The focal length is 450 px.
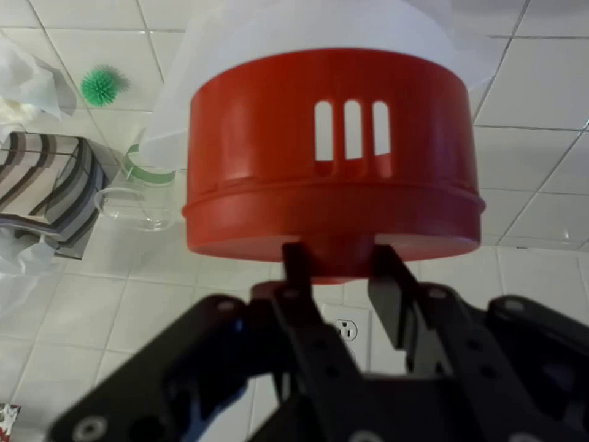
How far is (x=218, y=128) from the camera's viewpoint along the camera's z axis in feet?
0.495

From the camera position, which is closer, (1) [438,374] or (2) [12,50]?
(1) [438,374]

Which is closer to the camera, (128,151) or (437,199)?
(437,199)

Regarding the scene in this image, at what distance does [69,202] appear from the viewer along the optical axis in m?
0.560

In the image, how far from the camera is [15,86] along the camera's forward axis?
470mm

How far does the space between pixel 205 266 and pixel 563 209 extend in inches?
19.88

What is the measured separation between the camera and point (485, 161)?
55.2 centimetres

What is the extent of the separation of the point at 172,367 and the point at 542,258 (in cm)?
72.6

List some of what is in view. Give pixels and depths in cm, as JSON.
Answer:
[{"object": "raised stub", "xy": [339, 269], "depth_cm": 15.2}]

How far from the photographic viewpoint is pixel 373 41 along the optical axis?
7.11 inches

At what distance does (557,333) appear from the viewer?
0.368 ft

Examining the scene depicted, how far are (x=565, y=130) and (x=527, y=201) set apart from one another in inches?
5.15

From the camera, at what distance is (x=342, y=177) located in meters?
0.140

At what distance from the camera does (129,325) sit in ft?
2.160

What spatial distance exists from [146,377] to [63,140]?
577 mm

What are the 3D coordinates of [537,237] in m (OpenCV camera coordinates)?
(0.350, 0.024, 0.681)

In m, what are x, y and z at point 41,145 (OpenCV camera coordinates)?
(-0.335, -0.101, 0.572)

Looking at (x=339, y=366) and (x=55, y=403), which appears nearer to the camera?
(x=339, y=366)
